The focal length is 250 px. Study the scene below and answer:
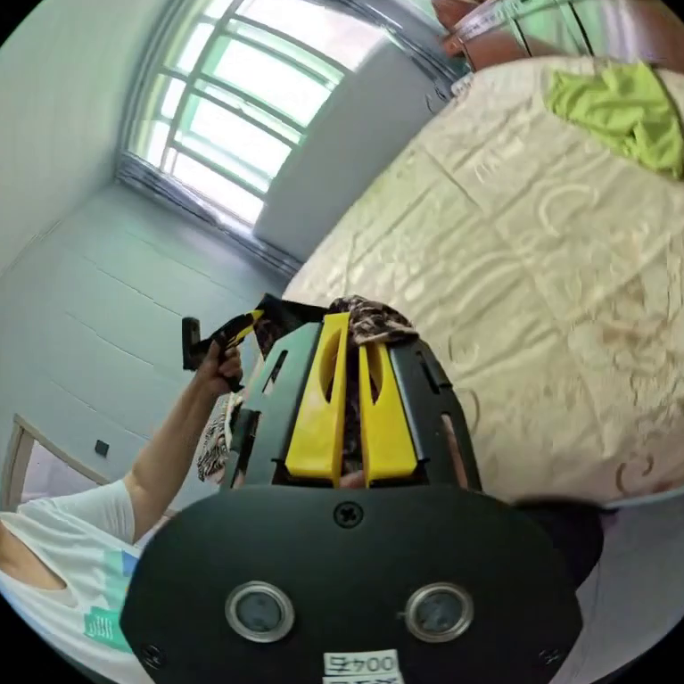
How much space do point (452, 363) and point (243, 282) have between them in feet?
9.514

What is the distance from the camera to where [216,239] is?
2811 millimetres

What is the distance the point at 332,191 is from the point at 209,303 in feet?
5.777

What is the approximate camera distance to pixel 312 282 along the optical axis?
1.634 meters

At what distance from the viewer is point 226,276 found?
2734 millimetres

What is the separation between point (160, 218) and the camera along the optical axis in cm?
242.1

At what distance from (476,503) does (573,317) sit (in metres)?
0.369

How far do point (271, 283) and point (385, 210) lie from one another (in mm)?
2292

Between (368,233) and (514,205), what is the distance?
2.561 ft

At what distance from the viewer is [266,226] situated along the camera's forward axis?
2667 mm

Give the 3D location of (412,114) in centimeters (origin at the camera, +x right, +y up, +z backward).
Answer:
(57.7, 191.8, -149.9)

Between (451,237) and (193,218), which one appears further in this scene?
(193,218)

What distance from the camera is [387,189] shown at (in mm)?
1226

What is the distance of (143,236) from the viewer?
221.7 cm

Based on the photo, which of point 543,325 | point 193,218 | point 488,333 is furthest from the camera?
point 193,218

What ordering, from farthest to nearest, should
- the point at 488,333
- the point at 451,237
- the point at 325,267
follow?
the point at 325,267 > the point at 451,237 > the point at 488,333

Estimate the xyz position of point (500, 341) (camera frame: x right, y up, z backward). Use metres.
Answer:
(0.260, -0.001, -0.356)

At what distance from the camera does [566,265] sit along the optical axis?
0.286m

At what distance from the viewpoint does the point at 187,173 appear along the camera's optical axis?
228.7 centimetres

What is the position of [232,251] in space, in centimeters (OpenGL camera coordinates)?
(-142.5, 113.6, -289.4)

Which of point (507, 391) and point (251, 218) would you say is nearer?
point (507, 391)

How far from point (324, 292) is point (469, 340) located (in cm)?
97.0

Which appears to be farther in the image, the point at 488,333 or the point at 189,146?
the point at 189,146
